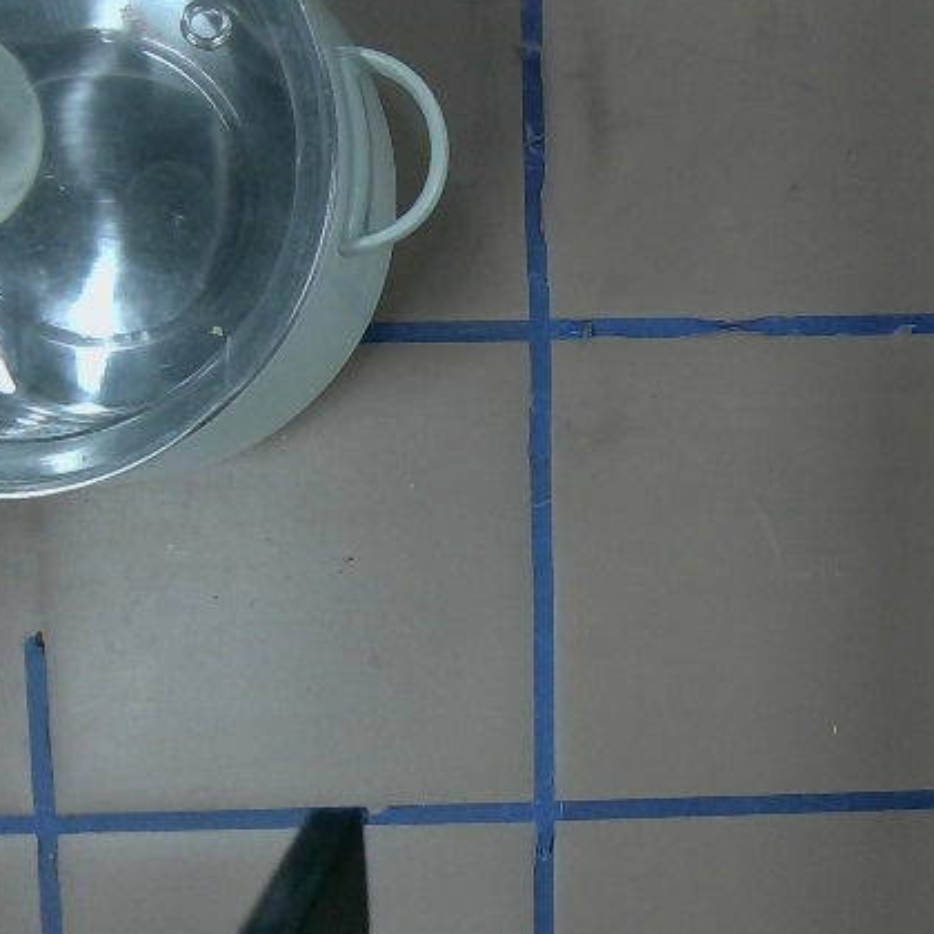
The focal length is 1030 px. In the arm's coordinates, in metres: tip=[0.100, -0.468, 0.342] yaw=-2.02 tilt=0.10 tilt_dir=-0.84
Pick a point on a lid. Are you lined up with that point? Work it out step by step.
Lid: at (103, 183)
Going straight down, the gripper lands at: (597, 561)
Gap right in the picture ≈ -0.186 m
Gap up in the picture ≈ 0.161 m
Picture right, in the arm's axes = (cos(yaw), sin(yaw)) = (cos(-2.02), sin(-2.02)) = (-0.434, -0.901)
Picture up, in the arm's axes = (-sin(yaw), cos(yaw)) = (0.901, -0.434)
Move = gap right × picture right + gap up × picture up = -0.186 × (-0.434, -0.901) + 0.161 × (0.901, -0.434) = (0.226, 0.098) m
Target = tip + move = (0.100, -0.468) + (0.226, 0.098) = (0.326, -0.370) m
Length of the move = √(0.226² + 0.098²) = 0.246 m
Lined up (within 0.02 m)? 0.246 ≥ 0.02, so no
